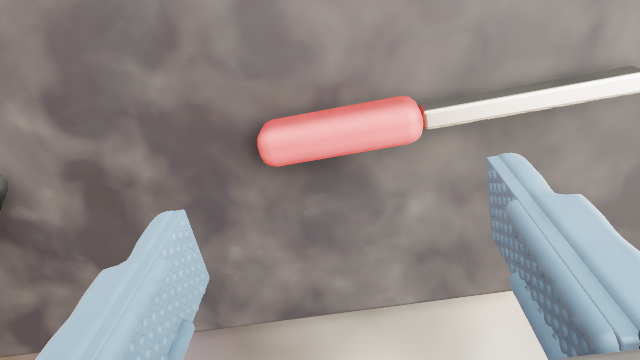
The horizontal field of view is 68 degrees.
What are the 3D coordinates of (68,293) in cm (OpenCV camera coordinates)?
(-15.3, 6.9, 29.0)

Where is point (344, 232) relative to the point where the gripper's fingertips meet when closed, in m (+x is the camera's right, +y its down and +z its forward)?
(0.008, 0.016, 0.112)

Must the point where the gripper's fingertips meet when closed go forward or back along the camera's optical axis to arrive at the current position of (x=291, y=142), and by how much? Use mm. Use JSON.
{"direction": "forward", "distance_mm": 69}

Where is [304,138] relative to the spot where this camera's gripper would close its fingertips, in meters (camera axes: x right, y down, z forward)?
(-0.013, -0.033, 0.068)

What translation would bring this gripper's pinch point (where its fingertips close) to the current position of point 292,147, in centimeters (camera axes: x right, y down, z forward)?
(-1.9, -2.9, 7.0)

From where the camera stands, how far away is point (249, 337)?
0.311 meters

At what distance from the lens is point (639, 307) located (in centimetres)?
7.8

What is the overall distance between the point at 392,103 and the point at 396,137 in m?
0.017

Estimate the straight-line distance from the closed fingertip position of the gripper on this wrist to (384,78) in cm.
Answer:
10.0

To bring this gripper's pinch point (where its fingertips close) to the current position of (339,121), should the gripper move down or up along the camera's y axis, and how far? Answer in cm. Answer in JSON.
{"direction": "up", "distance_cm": 4.0}

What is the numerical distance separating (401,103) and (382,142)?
0.020m

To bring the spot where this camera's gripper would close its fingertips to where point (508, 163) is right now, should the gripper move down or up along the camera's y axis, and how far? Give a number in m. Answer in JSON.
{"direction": "up", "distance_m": 0.018}

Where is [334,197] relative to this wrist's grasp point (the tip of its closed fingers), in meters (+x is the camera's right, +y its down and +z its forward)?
(0.002, -0.004, 0.103)

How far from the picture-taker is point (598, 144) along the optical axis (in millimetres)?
238

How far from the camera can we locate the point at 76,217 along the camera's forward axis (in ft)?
0.875

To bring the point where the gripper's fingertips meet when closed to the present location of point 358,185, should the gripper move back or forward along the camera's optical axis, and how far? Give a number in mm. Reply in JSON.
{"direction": "forward", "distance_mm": 100}

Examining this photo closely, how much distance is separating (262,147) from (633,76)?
16.9 cm

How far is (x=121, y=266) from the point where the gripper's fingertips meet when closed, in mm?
65

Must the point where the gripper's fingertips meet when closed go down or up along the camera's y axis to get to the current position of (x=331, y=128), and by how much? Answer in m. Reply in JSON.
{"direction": "up", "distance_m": 0.037}

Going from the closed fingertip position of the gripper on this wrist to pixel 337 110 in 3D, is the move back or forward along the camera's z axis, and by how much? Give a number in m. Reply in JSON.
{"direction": "forward", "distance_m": 0.077}
